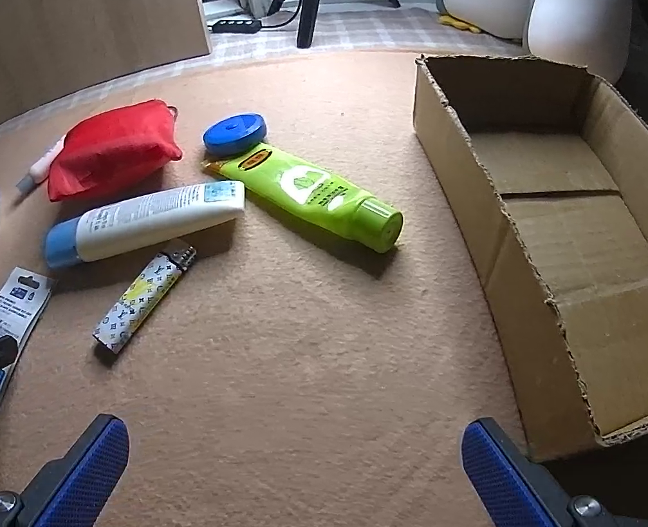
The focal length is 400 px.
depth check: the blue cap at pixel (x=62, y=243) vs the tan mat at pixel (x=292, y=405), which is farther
The blue cap.

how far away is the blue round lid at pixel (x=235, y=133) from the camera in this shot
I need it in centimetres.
28.4 centimetres.

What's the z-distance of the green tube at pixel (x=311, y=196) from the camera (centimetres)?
24.7 centimetres.

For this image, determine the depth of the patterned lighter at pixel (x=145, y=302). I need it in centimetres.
21.9 centimetres.

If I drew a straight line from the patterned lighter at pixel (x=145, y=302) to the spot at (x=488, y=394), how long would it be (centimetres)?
20.0 centimetres.

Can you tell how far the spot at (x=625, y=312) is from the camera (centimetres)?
20.0 centimetres.

